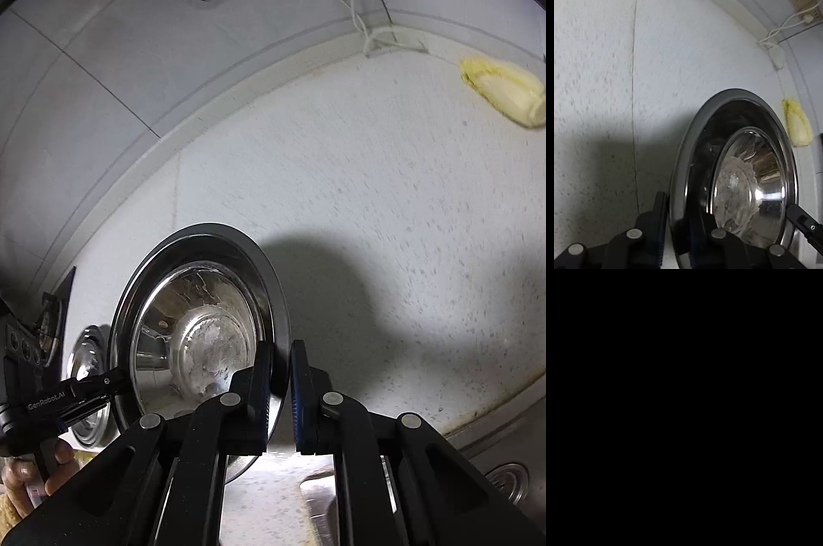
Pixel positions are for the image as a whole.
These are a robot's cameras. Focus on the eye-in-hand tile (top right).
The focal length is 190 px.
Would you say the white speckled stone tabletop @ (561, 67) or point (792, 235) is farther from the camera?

My answer is point (792, 235).

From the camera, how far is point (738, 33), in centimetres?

It's 46.8 cm away.

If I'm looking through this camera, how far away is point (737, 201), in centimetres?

16.4 cm.

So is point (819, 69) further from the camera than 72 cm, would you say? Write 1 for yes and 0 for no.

0

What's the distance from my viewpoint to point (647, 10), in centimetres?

Approximately 24.5 cm.

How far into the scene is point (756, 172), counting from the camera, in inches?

Point (756, 172) sits about 7.1 in away.

